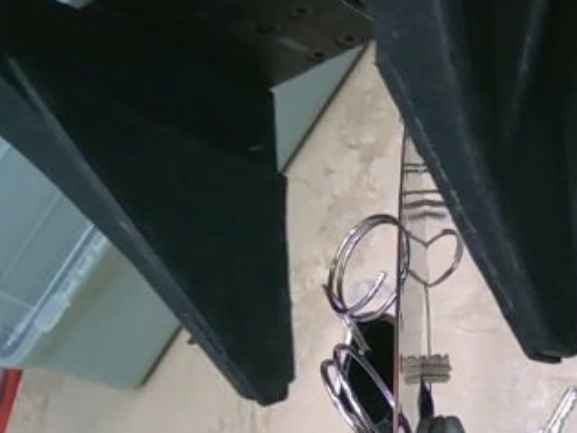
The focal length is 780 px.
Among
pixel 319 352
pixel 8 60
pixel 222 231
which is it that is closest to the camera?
pixel 8 60

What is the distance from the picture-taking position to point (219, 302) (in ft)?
0.555

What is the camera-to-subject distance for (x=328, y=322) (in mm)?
564

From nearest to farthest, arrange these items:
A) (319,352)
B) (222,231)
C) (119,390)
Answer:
(222,231) < (319,352) < (119,390)

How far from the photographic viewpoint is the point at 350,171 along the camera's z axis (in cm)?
63.2

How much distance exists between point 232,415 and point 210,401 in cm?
3.1

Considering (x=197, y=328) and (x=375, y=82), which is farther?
(x=375, y=82)

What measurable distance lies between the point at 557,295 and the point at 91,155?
0.298ft

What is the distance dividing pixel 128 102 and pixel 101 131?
10 millimetres

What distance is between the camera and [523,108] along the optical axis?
0.404ft

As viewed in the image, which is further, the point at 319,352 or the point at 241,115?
the point at 319,352

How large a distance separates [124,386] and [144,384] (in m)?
0.018

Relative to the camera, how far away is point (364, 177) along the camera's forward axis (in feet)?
2.022

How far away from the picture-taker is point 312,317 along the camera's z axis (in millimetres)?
576

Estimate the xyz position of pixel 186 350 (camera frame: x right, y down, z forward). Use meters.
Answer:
(-0.080, 0.110, 0.659)

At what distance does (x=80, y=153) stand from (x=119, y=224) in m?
0.015

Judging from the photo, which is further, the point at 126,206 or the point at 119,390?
the point at 119,390

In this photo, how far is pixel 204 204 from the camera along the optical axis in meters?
0.174

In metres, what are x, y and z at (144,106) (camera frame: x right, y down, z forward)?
(-0.028, -0.022, 0.172)

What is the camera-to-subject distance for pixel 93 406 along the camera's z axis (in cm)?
70.9

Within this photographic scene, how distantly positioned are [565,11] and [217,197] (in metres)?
0.082

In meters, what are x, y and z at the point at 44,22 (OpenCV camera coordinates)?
(-0.044, -0.035, 0.163)

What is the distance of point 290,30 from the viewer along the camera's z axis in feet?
0.592
